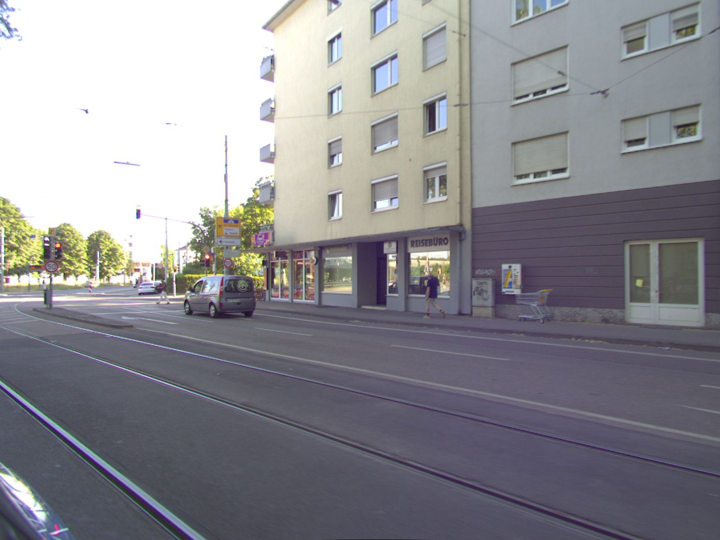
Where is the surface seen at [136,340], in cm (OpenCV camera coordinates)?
(-600, 185, 1237)

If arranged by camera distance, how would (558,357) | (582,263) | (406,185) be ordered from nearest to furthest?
(558,357), (582,263), (406,185)

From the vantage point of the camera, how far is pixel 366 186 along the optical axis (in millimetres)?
21425

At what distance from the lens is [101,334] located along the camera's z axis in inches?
562

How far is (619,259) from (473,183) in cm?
567

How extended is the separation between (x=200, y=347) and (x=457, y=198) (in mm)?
10578

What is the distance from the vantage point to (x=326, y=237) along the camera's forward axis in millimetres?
24084

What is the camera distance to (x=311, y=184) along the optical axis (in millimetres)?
25453

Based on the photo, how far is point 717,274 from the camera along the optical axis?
11.4 meters

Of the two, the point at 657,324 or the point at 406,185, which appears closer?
the point at 657,324

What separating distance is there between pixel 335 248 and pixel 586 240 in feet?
40.2

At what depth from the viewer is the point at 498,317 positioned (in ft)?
51.5

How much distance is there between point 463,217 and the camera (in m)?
16.7

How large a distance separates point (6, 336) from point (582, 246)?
58.3ft

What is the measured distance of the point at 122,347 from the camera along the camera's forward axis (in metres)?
11.2

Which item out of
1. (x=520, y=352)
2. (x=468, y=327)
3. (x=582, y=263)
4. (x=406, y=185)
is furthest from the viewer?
(x=406, y=185)

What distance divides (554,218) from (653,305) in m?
3.82

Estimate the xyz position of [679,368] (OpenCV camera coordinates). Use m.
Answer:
(6.13, 1.84, 8.37)

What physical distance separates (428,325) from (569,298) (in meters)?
4.90

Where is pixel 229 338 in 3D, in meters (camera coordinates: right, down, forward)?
(-3.79, 1.94, 13.29)

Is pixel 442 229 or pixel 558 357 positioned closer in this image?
pixel 558 357

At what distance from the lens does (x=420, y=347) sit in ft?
38.0

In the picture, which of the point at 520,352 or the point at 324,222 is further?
the point at 324,222
